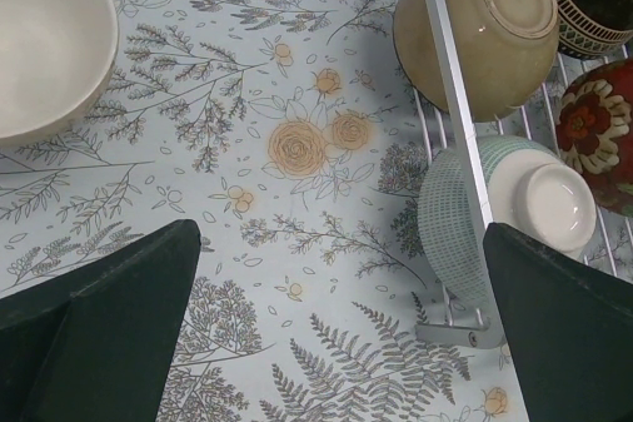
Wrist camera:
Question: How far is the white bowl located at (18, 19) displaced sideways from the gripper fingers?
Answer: left 7.4 inches

